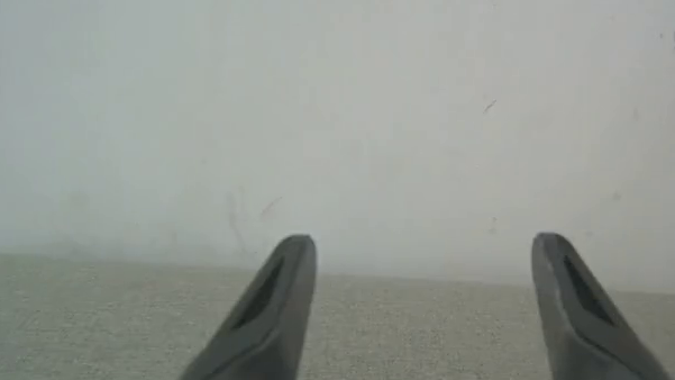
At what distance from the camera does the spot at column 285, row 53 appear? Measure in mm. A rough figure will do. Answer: 506 millimetres
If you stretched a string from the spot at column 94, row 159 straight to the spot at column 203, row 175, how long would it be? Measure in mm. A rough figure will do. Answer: 99 millimetres
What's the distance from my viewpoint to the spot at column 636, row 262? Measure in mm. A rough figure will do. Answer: 569 millimetres
